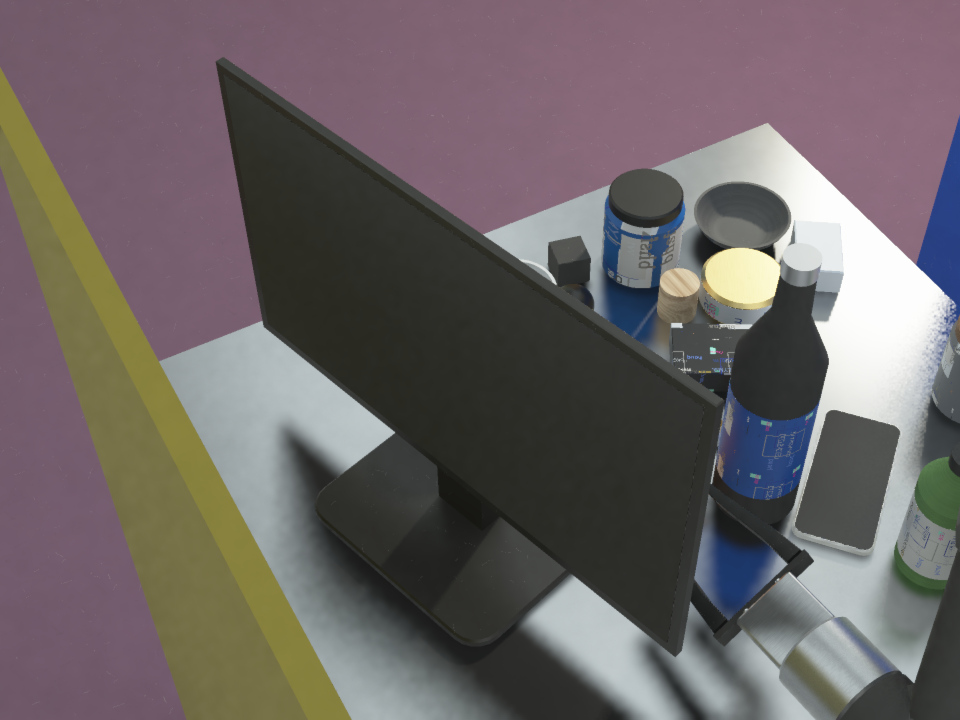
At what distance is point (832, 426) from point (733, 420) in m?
0.184

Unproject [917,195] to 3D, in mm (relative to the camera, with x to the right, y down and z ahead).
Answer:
(770, -289, 2656)

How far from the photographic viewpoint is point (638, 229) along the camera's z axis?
1477 millimetres

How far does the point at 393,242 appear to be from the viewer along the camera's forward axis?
113.3 centimetres

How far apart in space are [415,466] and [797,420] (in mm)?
354

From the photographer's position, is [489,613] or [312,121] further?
[489,613]

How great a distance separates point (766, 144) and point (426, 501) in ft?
2.015

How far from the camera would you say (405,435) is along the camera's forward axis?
1317 mm

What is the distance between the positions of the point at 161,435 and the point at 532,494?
0.377 m

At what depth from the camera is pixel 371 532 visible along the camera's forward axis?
1.336 metres

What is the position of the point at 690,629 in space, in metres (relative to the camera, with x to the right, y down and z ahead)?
(0.178, 0.228, 1.279)

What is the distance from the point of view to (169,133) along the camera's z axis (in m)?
2.793

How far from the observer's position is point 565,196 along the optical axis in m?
2.666

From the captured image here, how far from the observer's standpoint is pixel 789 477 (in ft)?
4.270

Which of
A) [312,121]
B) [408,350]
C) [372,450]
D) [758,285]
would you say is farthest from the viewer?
[758,285]

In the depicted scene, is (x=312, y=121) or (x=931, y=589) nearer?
(x=312, y=121)

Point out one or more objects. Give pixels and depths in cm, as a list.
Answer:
- bowl [742, 215]: 160.4 cm
- box [705, 351]: 144.8 cm

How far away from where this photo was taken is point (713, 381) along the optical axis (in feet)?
4.719
